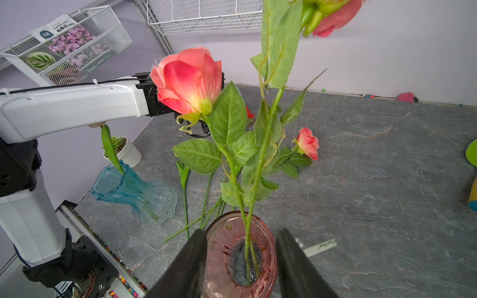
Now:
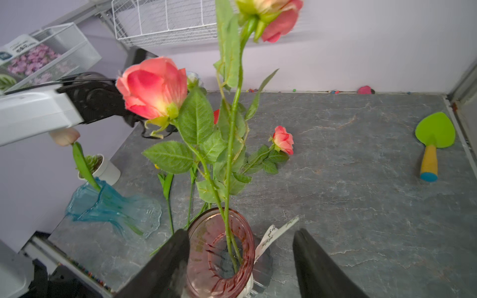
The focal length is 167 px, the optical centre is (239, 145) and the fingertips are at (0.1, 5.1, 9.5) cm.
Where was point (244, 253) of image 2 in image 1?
[262, 262]
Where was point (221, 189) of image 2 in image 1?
[246, 193]
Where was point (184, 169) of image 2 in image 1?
[211, 169]
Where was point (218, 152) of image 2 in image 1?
[247, 154]
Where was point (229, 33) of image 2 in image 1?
[283, 24]
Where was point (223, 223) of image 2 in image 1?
[244, 228]
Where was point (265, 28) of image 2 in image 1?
[321, 20]
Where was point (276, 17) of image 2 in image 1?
[339, 8]
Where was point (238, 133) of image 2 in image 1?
[273, 137]
